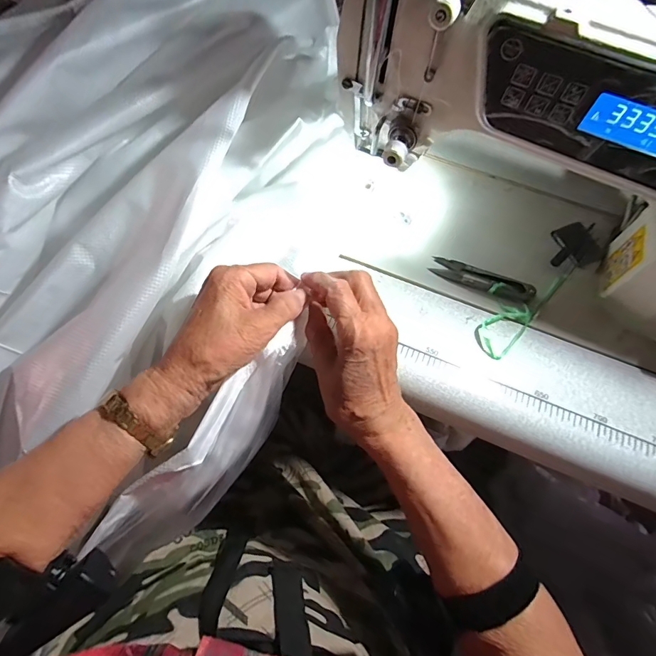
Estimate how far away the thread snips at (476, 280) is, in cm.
40.1
